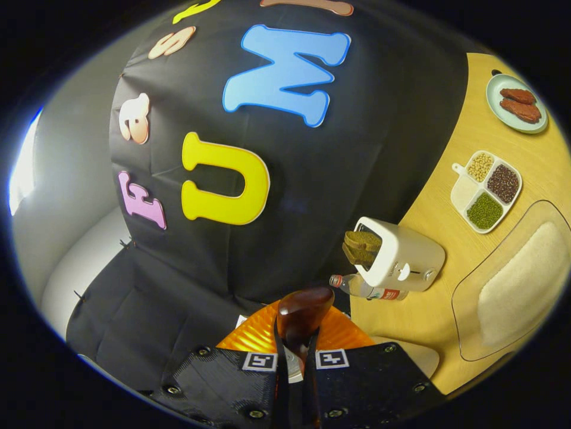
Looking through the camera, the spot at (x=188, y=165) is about 551 millimetres away.
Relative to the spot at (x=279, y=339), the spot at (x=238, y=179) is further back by 479 millimetres.
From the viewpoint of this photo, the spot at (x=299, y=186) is 530 millimetres away.
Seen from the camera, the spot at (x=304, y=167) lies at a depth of 498 millimetres.
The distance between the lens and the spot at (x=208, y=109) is 448 millimetres.
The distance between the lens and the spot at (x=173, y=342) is 671 millimetres.
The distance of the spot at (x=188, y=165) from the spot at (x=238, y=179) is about 188 millimetres.
